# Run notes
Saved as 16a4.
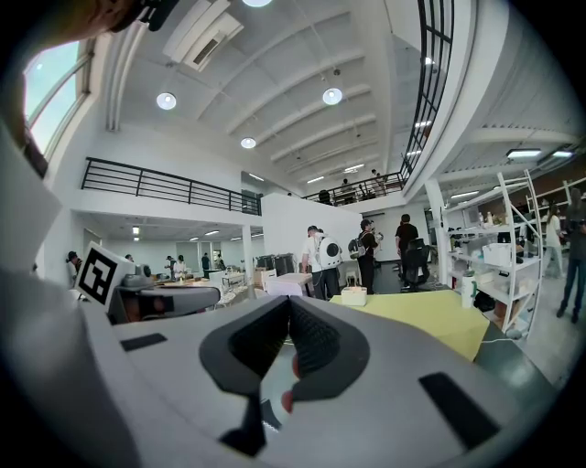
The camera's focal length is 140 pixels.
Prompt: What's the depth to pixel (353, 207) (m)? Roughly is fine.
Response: approximately 5.4 m

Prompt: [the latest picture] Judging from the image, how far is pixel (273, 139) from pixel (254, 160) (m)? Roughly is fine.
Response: approximately 1.4 m

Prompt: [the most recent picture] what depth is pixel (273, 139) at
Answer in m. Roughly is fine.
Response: approximately 5.9 m

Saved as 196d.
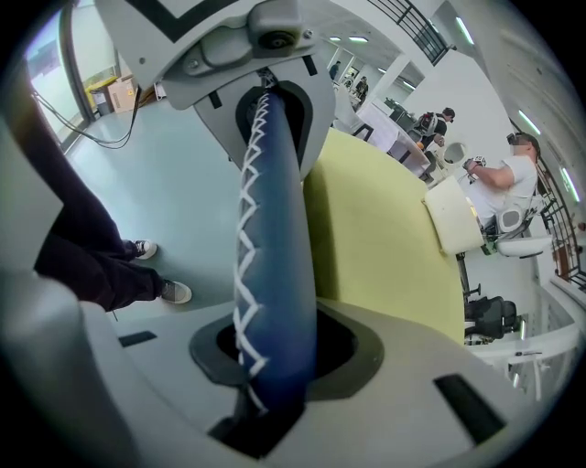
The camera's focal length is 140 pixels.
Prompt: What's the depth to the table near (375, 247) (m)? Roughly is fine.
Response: approximately 0.2 m

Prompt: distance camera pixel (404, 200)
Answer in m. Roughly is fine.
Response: approximately 0.3 m

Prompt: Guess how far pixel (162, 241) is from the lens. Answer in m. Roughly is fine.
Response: approximately 0.7 m

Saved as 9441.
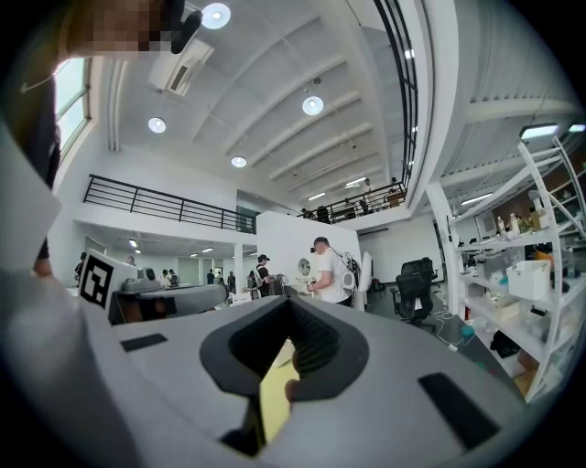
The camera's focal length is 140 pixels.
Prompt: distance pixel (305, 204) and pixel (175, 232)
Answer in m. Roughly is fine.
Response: approximately 8.1 m

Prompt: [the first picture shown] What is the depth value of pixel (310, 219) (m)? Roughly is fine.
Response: approximately 4.7 m

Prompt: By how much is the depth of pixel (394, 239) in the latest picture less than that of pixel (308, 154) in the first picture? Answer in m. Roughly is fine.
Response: 2.3 m

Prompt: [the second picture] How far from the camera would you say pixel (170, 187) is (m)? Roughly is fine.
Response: approximately 0.8 m

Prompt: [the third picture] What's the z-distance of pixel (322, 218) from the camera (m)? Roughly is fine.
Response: approximately 6.3 m

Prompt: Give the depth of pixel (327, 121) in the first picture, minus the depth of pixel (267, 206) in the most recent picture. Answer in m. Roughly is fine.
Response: -3.6 m

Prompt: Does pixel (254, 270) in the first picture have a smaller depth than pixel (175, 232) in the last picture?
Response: no

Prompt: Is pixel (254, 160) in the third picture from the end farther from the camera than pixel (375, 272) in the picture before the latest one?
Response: yes

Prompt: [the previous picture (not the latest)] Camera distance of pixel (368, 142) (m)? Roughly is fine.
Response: approximately 1.1 m

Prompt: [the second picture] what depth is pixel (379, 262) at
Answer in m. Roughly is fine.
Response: approximately 0.2 m

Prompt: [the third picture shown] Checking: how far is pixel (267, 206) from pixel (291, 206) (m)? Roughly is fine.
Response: approximately 1.6 m

